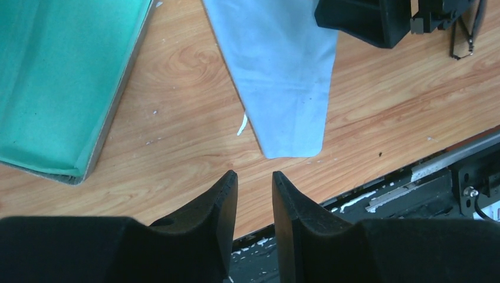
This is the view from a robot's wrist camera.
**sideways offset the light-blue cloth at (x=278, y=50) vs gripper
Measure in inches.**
Right 0.7 in.

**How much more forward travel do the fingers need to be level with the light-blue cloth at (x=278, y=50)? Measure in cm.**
11.4 cm.

